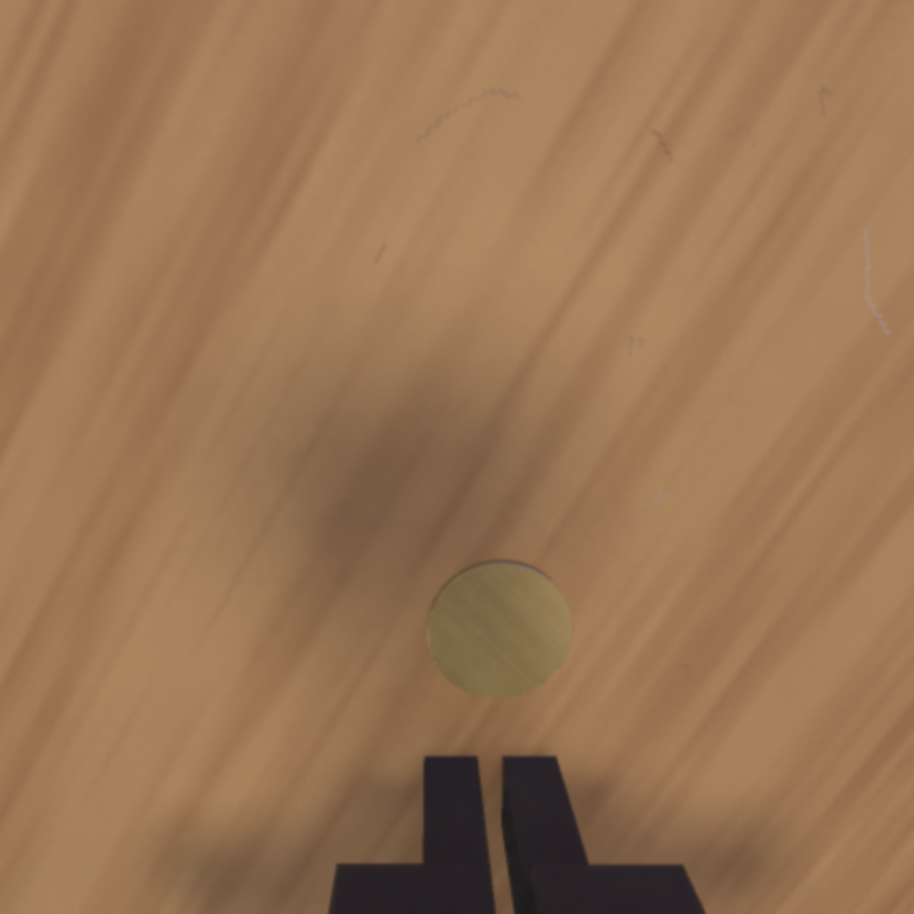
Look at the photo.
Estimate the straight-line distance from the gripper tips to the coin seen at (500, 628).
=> approximately 3.0 centimeters
